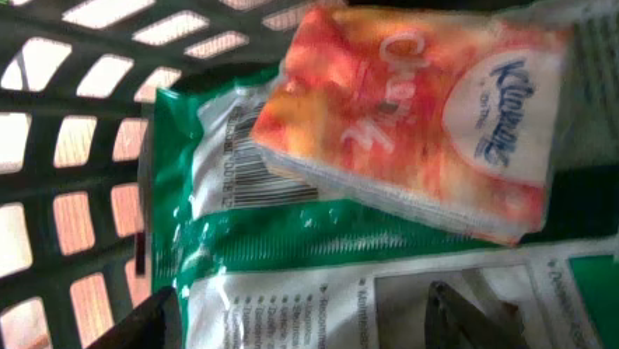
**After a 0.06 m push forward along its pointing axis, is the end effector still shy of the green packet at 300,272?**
no

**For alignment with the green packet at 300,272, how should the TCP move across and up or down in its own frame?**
left by 0.001 m, then down by 0.023 m

